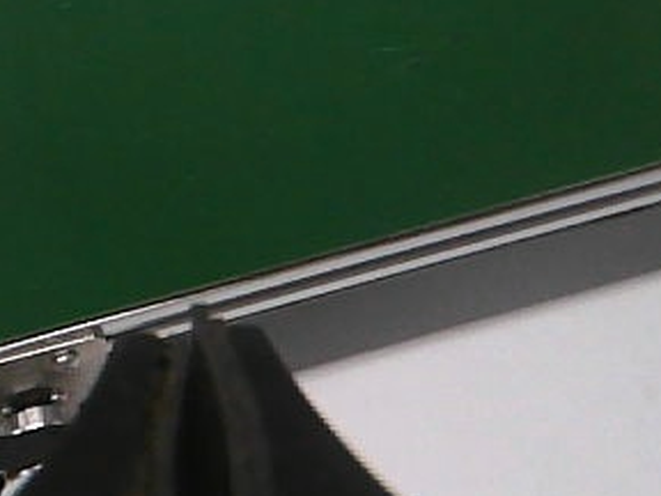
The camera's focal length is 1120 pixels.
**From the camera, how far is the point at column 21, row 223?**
13.0 inches

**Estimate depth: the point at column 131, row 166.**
13.5 inches

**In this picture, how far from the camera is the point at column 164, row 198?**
13.2 inches

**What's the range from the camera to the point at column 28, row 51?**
14.3 inches

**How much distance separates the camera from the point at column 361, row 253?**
13.1 inches

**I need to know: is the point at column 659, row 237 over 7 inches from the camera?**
yep

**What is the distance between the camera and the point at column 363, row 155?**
13.7 inches

